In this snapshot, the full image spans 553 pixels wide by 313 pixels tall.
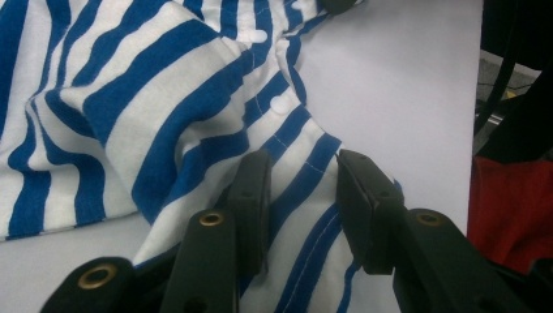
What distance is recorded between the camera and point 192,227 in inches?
2.59

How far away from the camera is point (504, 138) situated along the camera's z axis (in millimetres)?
392

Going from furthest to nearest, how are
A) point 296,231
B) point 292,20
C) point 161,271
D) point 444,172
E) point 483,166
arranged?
point 483,166 → point 292,20 → point 444,172 → point 296,231 → point 161,271

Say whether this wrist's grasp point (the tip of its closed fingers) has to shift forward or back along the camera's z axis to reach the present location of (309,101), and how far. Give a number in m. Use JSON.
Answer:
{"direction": "forward", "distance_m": 0.029}

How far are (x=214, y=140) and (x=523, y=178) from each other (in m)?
0.279

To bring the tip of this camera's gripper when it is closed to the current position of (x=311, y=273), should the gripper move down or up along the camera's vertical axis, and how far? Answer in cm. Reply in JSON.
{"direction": "down", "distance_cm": 2.8}

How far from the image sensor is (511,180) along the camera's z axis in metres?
0.244

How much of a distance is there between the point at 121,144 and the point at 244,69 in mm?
57

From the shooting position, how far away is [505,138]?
39.1cm

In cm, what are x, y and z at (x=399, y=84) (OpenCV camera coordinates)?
(6.9, -4.0, 15.8)

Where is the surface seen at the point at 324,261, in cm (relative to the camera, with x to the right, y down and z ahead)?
(1.5, 3.2, 8.7)

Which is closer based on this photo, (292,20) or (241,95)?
(241,95)

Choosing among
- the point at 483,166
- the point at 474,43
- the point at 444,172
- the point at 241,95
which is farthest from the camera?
the point at 483,166

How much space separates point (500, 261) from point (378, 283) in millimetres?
169

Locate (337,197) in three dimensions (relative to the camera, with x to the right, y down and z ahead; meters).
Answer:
(0.020, 0.014, 0.095)

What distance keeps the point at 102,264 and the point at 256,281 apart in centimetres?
4.3

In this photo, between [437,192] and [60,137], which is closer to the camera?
[60,137]

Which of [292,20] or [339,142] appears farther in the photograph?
[292,20]

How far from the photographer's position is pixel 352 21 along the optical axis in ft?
0.593

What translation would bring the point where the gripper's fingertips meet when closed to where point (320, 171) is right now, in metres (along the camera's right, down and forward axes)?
(0.005, -0.002, -0.016)

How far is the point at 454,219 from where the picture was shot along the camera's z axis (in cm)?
12.2

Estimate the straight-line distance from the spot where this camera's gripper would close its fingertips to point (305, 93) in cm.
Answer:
4.7

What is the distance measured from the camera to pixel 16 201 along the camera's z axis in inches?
3.98

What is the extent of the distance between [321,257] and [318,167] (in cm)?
2.9

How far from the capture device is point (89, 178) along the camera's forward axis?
0.093m

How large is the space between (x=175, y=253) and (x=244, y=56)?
0.301ft

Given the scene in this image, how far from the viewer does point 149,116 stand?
97 millimetres
